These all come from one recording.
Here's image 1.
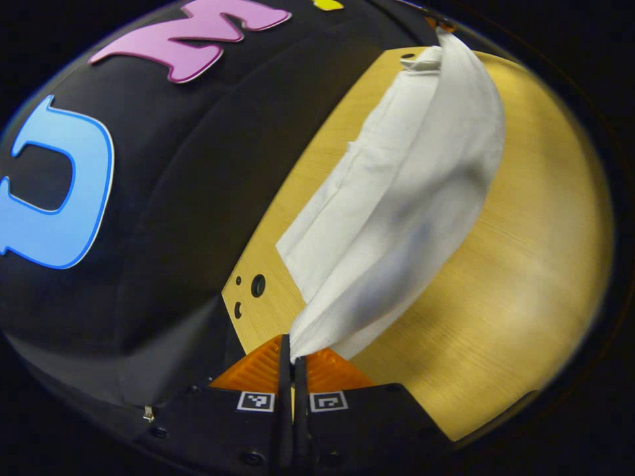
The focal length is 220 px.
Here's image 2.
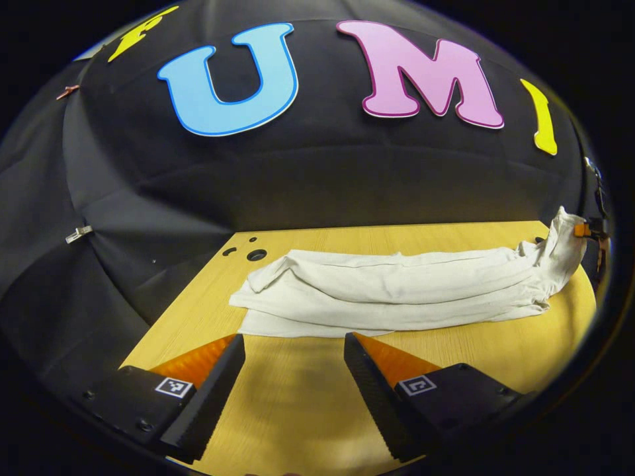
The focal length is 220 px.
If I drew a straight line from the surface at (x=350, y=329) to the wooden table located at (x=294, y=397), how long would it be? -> About 0.143 m apart.
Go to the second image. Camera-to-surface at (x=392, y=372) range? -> I'd say 0.088 m.
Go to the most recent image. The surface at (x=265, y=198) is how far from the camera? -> It's about 0.522 m away.
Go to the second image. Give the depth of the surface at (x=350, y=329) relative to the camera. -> Maybe 0.293 m.
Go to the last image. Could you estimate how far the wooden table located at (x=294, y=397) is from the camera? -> 0.197 m, roughly.
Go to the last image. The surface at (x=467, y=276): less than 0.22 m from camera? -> No.
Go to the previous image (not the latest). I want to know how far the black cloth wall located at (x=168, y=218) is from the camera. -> Roughly 0.311 m.
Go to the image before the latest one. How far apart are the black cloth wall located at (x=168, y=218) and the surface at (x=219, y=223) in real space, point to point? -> The distance is about 0.119 m.
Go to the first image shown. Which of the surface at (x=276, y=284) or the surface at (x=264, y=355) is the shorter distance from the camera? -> Looks like the surface at (x=264, y=355).
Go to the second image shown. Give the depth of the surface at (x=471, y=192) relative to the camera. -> 0.419 m from the camera.
